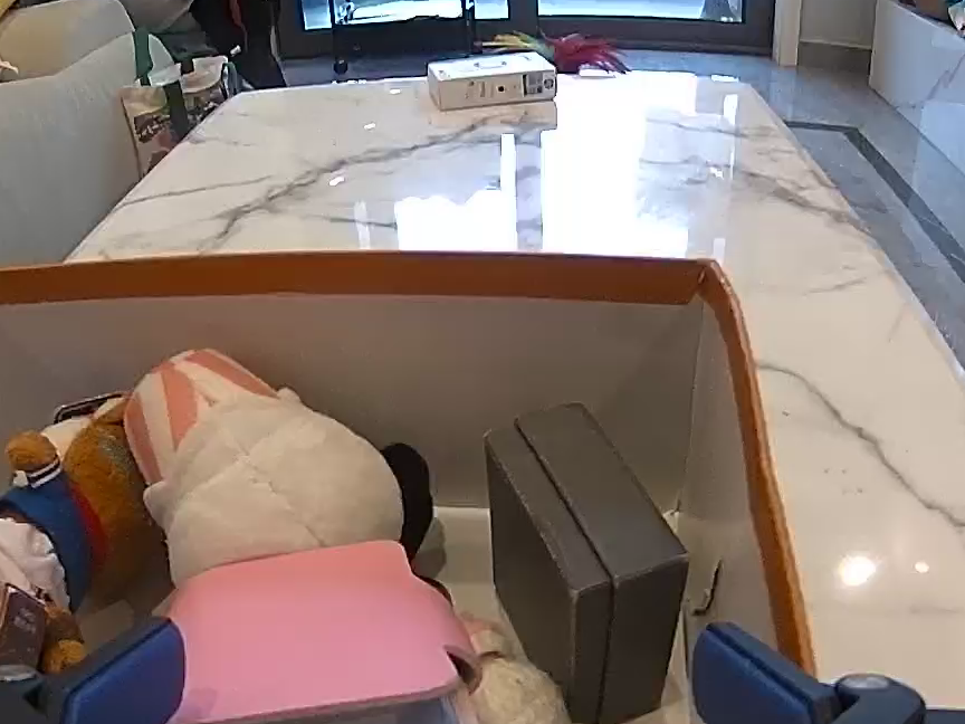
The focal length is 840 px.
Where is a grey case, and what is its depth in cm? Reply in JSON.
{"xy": [589, 567], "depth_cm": 21.1}
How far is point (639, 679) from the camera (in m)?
0.232
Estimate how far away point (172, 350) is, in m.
0.297
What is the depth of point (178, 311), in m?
0.286
